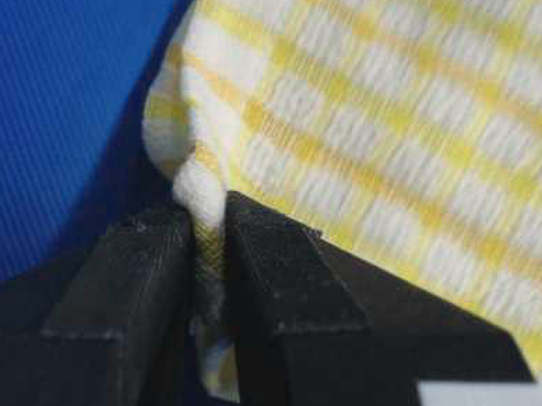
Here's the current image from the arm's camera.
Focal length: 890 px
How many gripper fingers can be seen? Two gripper fingers can be seen.
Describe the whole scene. This is a close-up of a black gripper holding a folded edge of white fabric with yellow and orange checks. The fabric fills most of the right side, and a ribbed blue surface is on the left. Part of the view is blurry.
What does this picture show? A black gripper is pinching the edge of a yellow and white checked cloth, with a ribbed blue surface beside it.
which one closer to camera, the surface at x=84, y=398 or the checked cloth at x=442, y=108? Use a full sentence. Comparing the surface at x=84, y=398 with the checked cloth at x=442, y=108, the nearer to the camera is the surface at x=84, y=398.
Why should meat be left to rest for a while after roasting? Resting helps the meat hold on to its juices when it is cut.
